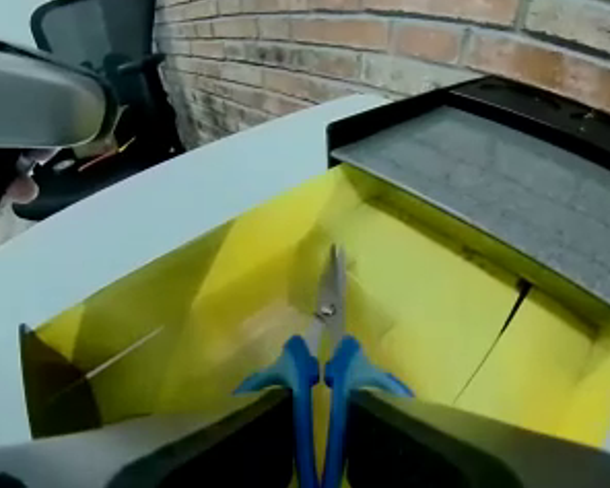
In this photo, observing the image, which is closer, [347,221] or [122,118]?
[347,221]

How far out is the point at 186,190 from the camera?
0.296 metres

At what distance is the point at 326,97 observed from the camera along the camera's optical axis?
0.561 metres

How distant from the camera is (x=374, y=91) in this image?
1.546ft

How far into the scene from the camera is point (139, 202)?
28.8 cm

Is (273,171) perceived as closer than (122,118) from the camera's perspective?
Yes

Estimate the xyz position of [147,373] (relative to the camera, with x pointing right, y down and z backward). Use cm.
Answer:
(-8.5, 7.0, -15.4)

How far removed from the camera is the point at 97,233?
10.21 inches

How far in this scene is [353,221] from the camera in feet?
0.737

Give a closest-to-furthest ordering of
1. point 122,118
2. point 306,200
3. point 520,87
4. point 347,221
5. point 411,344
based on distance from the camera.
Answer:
point 411,344
point 306,200
point 347,221
point 520,87
point 122,118

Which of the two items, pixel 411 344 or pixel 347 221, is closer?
pixel 411 344

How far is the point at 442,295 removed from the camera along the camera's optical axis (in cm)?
17.2

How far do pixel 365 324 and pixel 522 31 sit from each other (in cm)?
36.7

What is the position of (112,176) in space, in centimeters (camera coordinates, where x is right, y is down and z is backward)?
(-60.0, -20.7, -88.0)

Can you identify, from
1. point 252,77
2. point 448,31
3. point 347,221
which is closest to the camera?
point 347,221

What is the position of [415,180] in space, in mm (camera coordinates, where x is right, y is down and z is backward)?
(62, -36, -166)

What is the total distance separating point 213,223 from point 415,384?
195mm

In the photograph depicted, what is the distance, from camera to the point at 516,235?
0.126 metres

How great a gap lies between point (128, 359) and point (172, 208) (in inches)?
6.05

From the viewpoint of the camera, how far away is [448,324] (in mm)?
158

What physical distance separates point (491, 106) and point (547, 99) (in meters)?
0.078

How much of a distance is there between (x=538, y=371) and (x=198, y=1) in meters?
1.040
